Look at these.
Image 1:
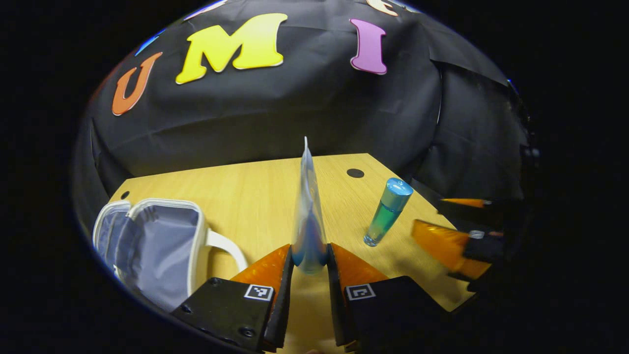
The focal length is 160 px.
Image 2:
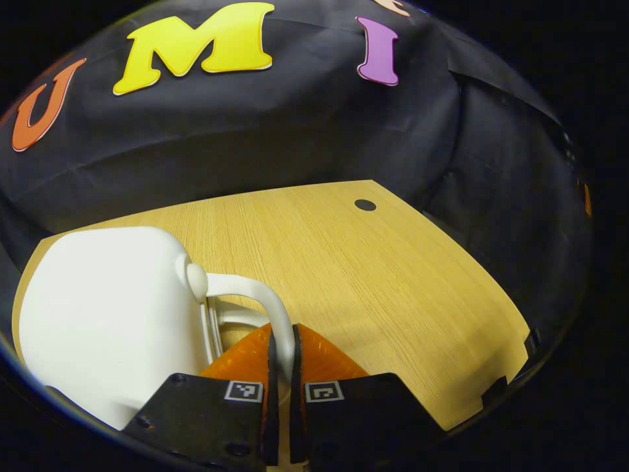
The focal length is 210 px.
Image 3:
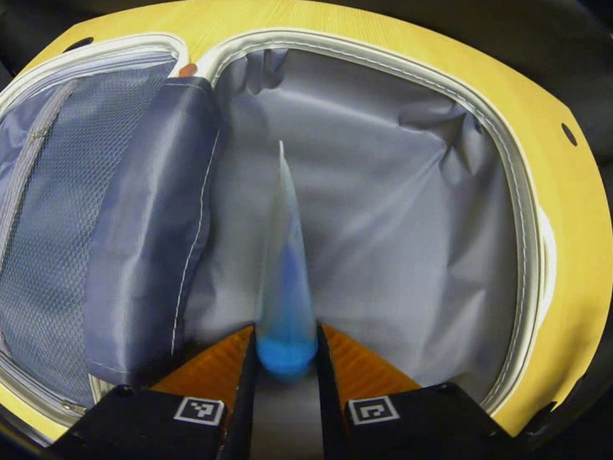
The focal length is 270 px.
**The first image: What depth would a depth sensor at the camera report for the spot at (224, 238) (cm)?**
18.7 cm

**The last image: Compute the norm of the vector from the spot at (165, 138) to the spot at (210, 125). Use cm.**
3.2 cm

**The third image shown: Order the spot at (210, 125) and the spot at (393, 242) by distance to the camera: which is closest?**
the spot at (210, 125)

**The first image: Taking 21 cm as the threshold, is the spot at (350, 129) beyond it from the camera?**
yes

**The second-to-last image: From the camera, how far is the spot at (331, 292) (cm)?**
29.4 cm

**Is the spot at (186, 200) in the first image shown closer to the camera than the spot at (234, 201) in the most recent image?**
no

